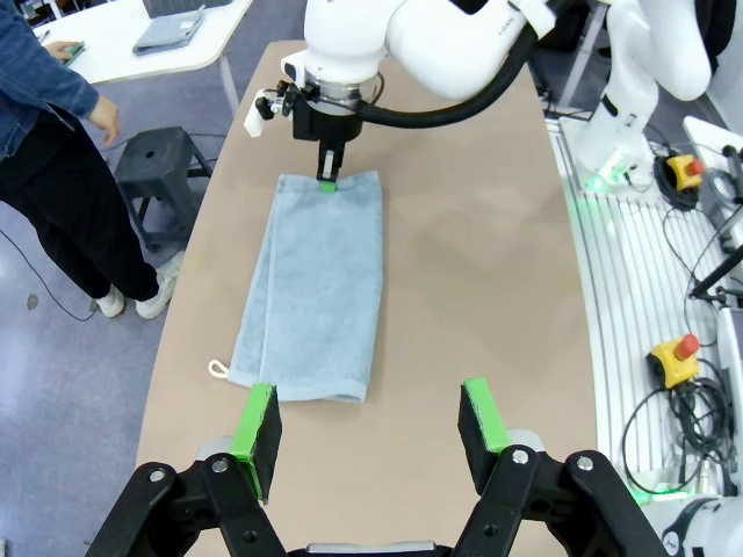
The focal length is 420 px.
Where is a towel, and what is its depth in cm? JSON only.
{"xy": [308, 331], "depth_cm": 54.5}
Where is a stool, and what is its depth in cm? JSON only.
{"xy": [153, 168], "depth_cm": 130.6}
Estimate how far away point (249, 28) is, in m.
2.395
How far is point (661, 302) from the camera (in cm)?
72.1
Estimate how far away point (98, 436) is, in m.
1.283
